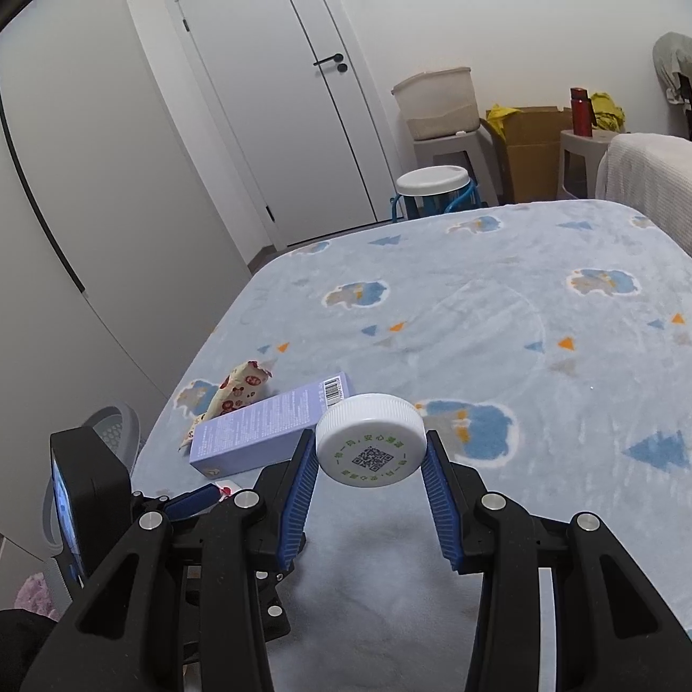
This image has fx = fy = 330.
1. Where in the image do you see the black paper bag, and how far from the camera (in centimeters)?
I can't see the black paper bag here.
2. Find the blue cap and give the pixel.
I can't see the blue cap here.
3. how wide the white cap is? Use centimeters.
Roughly 3.6 cm
